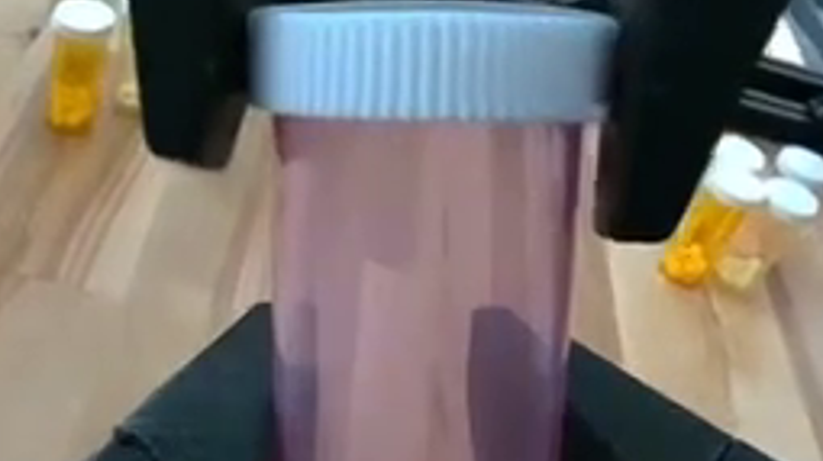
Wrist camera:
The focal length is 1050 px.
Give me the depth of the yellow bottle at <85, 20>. About 18.4 inches.
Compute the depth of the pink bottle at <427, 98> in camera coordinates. About 2.8 inches.
